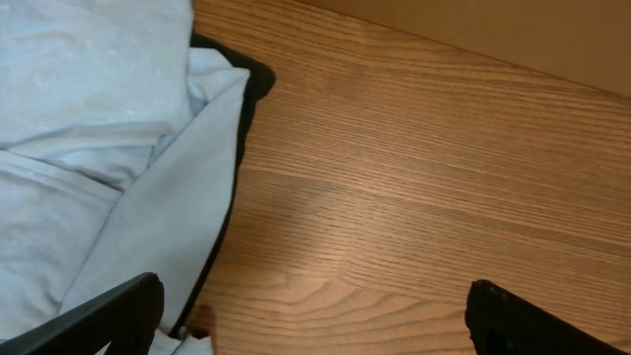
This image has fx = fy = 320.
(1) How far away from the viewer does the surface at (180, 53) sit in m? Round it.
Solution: Somewhere near 0.27 metres.
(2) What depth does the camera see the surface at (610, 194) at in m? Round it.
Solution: It's about 0.34 metres away.
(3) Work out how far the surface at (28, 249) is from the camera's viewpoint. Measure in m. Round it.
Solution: It's 0.23 metres away.
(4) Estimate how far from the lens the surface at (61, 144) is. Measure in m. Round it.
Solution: 0.25 metres or so.
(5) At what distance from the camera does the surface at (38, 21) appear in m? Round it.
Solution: 0.26 metres, roughly.
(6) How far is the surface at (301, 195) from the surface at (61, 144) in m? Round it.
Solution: About 0.20 metres apart.
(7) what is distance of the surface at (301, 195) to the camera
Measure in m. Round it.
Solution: 0.30 metres from the camera.
